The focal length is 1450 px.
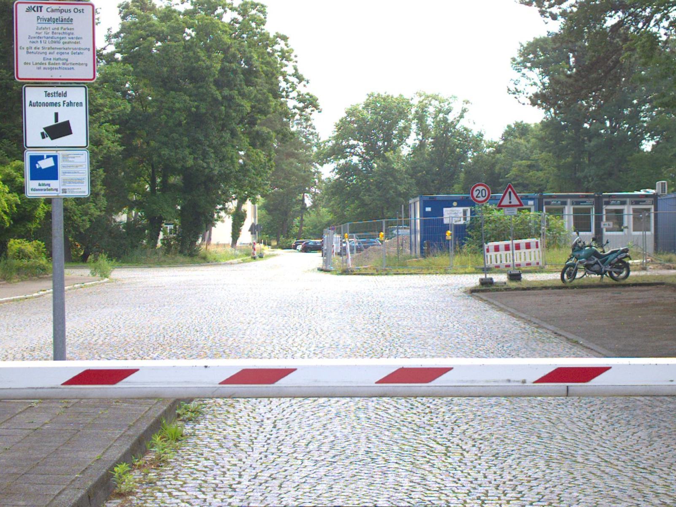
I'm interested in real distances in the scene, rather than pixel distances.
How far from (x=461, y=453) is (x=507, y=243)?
41727 millimetres

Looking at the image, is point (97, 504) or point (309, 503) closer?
point (97, 504)

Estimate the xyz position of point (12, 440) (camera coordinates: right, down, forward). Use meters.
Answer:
(-2.18, 1.24, 9.70)

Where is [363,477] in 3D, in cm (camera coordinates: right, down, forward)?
(17, 147, 957)

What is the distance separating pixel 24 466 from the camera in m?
8.69

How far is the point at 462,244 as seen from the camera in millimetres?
59293

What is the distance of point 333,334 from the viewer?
896 inches

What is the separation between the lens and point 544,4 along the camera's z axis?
1841 inches

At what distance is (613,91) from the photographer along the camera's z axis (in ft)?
157

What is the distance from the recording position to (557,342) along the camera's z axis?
73.8 feet

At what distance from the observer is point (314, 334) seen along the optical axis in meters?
22.8

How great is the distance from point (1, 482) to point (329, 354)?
1093 centimetres

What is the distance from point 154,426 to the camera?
34.5 feet

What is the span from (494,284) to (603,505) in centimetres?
3330

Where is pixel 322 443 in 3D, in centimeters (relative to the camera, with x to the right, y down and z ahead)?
(-12, 143, 1095)

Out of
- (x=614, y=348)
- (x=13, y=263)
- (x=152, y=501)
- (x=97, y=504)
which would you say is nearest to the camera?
(x=97, y=504)

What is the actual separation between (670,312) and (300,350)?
1161cm

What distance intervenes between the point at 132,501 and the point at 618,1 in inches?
1362

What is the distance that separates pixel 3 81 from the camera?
52798 millimetres

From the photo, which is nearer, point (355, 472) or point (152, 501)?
point (152, 501)

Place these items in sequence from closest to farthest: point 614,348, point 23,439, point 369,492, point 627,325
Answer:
point 369,492, point 23,439, point 614,348, point 627,325

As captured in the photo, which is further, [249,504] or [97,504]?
[249,504]

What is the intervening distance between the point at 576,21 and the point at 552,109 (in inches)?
113
